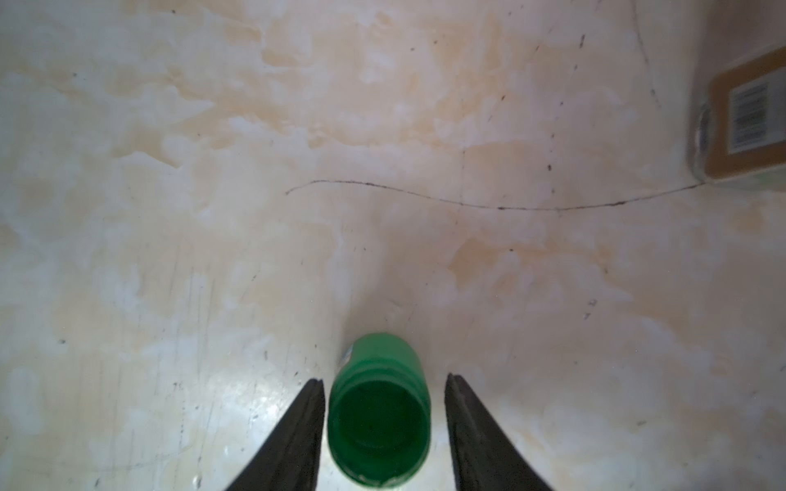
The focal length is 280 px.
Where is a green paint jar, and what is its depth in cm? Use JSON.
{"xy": [380, 356], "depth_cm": 9.0}
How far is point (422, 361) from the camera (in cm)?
11.0
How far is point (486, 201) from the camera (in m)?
0.111
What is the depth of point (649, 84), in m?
0.111
